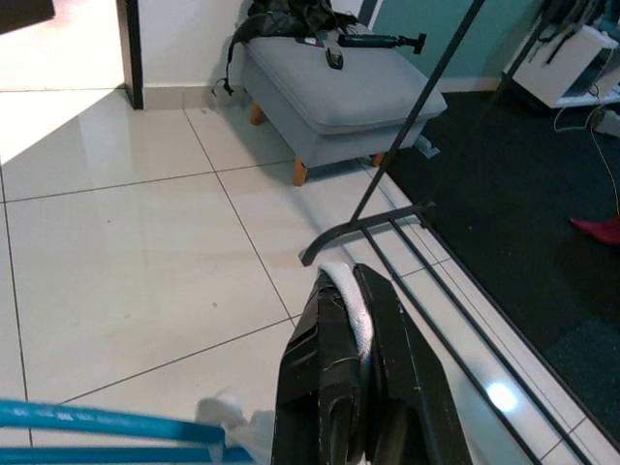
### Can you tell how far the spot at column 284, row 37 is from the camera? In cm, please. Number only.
109.4

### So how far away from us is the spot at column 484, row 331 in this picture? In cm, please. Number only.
100.9

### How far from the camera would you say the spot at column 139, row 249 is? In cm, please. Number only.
92.4

